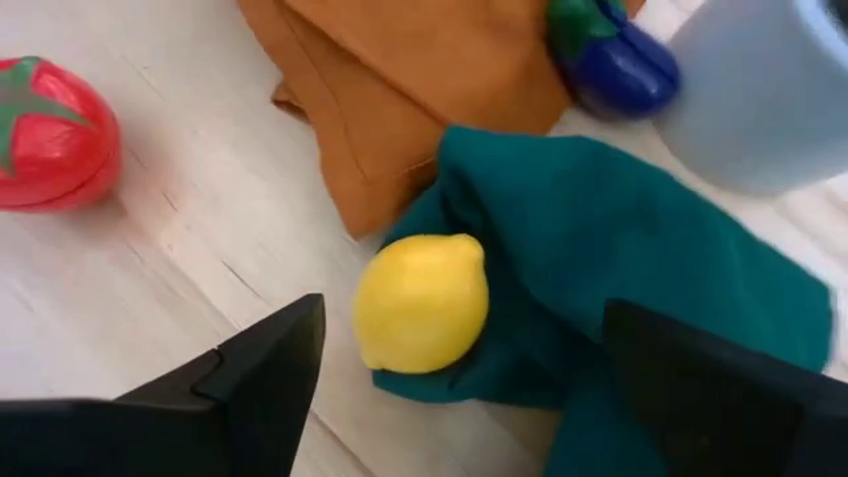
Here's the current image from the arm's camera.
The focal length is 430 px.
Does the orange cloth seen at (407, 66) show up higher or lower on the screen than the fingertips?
In the shot, the orange cloth seen at (407, 66) appears higher than the fingertips.

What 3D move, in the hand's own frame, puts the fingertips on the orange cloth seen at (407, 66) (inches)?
Move the gripper 0.6 inches left, 2.4 inches up and 2.9 inches forward.

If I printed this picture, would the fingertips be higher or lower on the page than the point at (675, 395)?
The fingertips are higher in the picture.

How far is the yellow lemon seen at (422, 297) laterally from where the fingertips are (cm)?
Roughly 1.0 centimetres left.

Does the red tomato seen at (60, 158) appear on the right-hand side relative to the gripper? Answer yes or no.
No.

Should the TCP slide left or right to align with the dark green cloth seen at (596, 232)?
Should be right.

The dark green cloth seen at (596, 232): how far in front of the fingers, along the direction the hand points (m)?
0.027 metres ahead.

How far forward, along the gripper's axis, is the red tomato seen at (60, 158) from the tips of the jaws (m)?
I'd say 0.045 metres.

